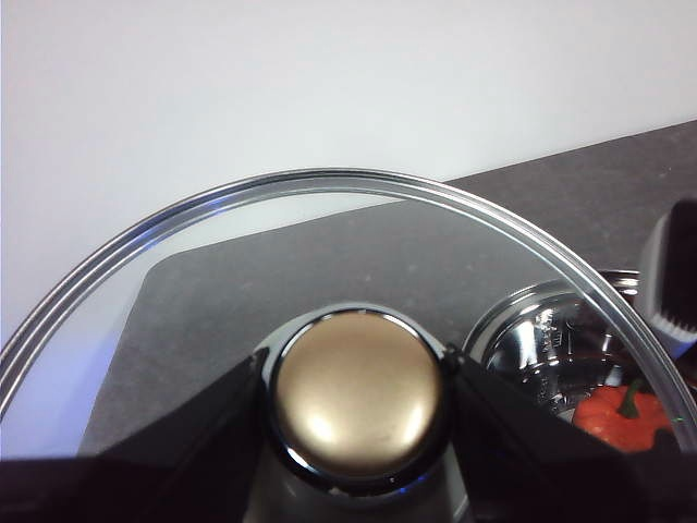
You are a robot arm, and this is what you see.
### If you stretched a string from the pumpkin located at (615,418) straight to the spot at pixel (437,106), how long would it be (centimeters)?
Straight line: 54.8 cm.

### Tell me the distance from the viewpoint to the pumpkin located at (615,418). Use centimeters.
Maybe 36.1 cm.

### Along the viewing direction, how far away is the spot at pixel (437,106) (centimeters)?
Depth: 77.2 cm.

